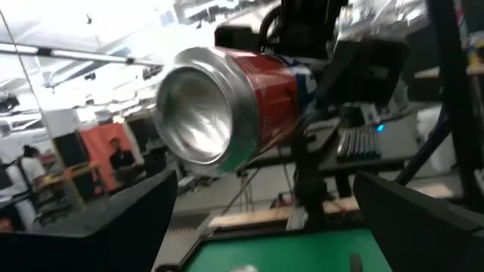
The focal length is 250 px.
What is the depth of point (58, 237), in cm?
4.7
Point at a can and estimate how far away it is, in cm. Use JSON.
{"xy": [236, 94], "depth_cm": 10.5}
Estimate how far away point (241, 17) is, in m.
3.716
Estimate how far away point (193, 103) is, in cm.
12.0
